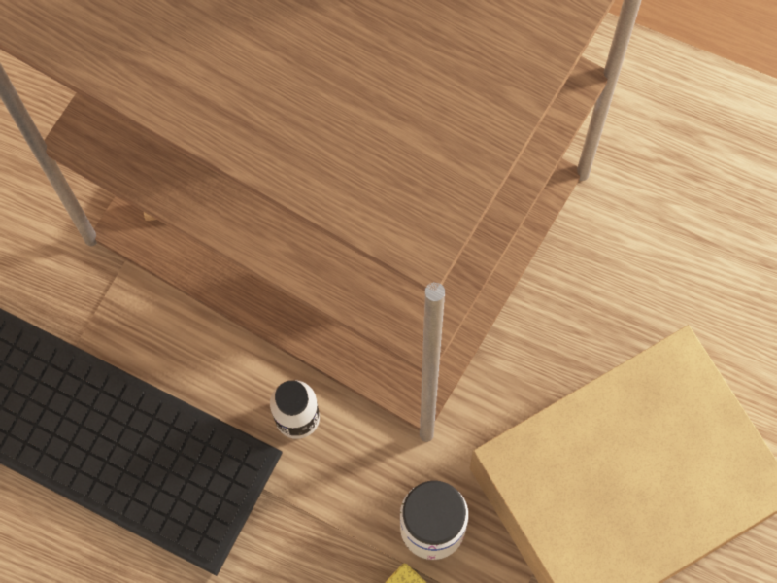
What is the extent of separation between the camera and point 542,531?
5.270 feet

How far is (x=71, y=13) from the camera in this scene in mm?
1284

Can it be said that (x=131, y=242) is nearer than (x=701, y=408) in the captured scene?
No

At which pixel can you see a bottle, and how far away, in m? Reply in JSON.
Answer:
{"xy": [294, 409], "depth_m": 1.640}

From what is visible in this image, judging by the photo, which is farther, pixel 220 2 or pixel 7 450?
pixel 7 450

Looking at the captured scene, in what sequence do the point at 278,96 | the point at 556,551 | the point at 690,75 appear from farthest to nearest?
the point at 690,75
the point at 556,551
the point at 278,96

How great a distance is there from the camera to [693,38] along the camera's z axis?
251.0 cm

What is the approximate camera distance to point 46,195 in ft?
5.892

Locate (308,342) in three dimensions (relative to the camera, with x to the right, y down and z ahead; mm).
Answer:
(-76, 49, 1737)

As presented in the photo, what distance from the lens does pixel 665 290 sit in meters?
1.765

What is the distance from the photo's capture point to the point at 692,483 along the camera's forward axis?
1616 mm

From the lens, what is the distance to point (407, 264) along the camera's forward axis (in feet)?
4.048

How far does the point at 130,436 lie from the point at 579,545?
1.418ft

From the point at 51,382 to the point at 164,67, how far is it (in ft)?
1.767

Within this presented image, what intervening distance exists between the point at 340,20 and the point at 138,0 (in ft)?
0.470

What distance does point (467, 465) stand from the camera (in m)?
1.719

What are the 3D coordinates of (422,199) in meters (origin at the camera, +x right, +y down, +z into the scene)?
(0.024, -0.063, 1.246)

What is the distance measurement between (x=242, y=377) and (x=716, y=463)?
0.453m
